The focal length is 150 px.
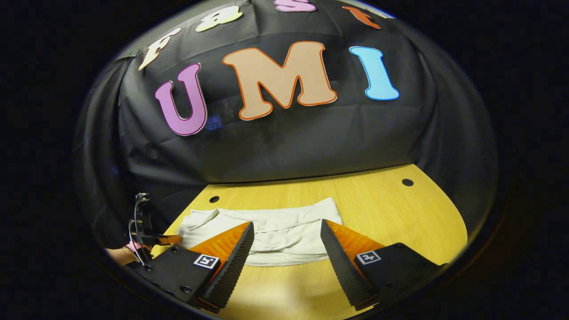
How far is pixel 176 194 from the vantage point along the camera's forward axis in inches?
25.23

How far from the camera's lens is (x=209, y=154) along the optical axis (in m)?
0.553

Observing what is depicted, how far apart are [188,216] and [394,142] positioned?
3.156 feet

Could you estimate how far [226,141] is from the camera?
0.517 metres

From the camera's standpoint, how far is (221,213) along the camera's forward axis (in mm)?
498

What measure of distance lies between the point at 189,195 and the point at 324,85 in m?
0.901

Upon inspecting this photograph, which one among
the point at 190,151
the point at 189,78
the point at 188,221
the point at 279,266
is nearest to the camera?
the point at 279,266

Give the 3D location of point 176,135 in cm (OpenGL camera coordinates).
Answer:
(-48.2, 14.5, -48.8)

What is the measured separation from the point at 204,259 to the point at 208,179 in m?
0.674

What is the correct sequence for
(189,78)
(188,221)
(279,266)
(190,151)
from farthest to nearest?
(190,151) → (188,221) → (189,78) → (279,266)

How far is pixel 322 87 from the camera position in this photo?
409mm

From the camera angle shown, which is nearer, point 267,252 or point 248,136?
point 267,252

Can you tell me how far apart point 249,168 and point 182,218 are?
1.374 feet

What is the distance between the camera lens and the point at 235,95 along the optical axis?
41.3 cm

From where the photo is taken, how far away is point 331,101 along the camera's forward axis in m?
0.431

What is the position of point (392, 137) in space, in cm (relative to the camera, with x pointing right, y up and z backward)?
(45.1, 12.6, -46.1)

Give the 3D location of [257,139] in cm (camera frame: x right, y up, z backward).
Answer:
(-10.2, 10.2, -51.6)

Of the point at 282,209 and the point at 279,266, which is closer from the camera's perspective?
the point at 279,266

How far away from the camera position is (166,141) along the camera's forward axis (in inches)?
19.65

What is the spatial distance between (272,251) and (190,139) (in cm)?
56.6

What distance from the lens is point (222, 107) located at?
1.430ft

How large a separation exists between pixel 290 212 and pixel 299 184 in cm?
19.7

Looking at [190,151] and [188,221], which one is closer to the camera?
[188,221]
